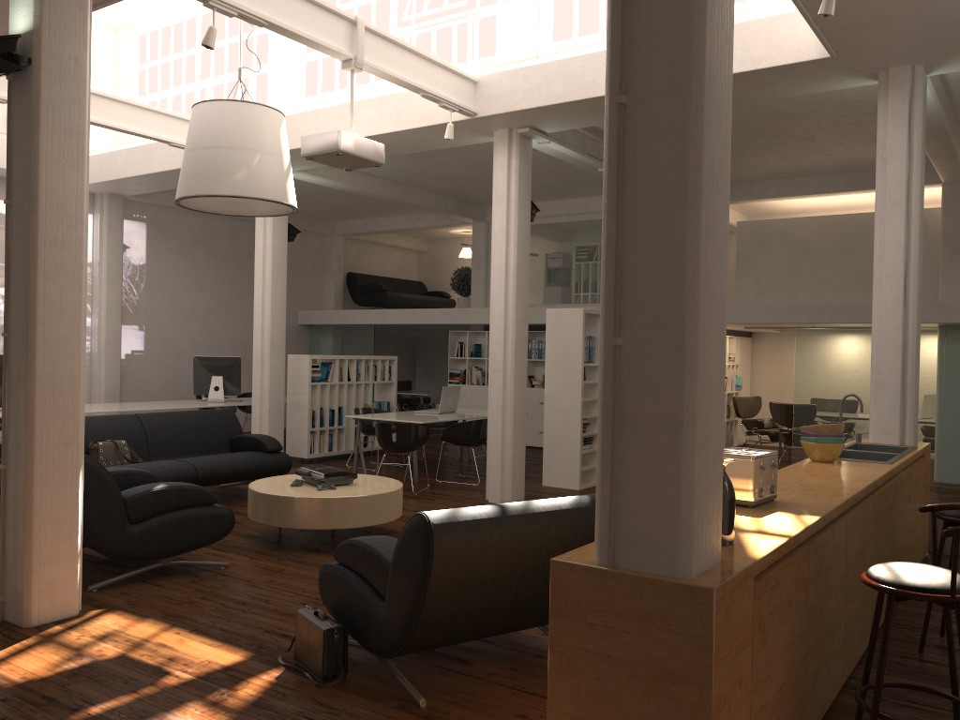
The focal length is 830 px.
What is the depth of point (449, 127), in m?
10.127
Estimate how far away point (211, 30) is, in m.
7.195
